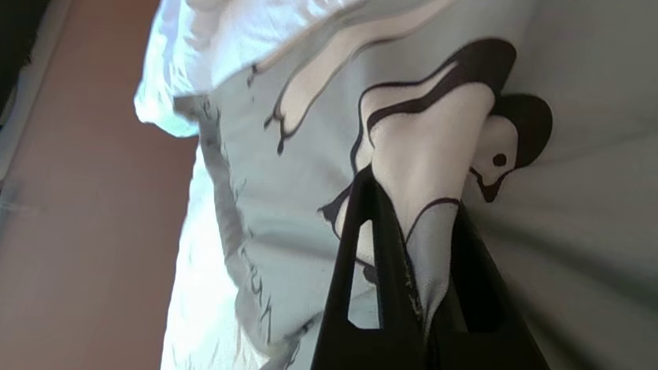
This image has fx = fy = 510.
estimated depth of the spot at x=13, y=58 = 219.8 centimeters
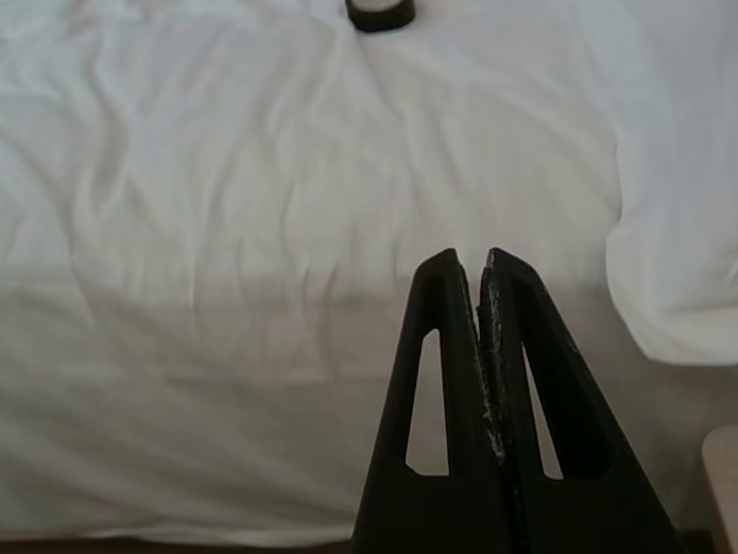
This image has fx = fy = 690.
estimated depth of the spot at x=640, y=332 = 27.5 centimeters
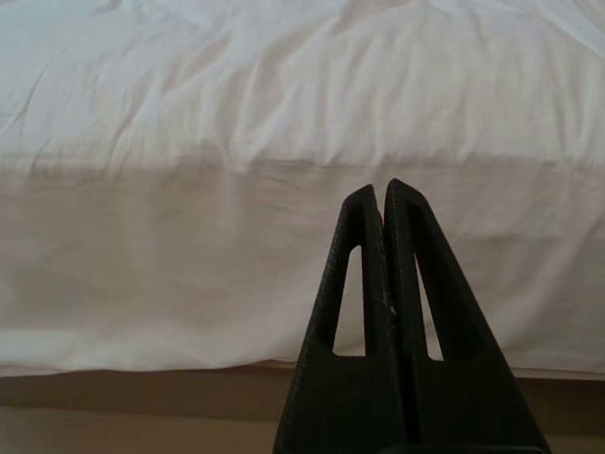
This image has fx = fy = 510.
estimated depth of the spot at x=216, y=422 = 78.7 centimeters
